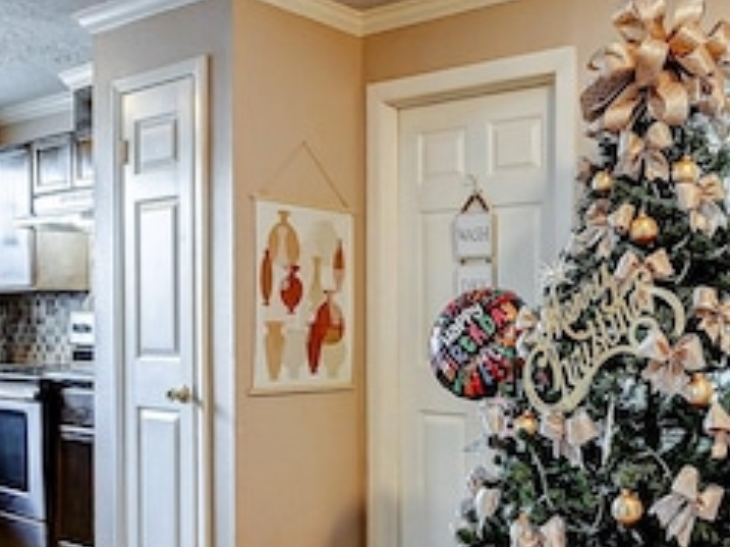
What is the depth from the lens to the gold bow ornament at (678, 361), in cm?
214.8
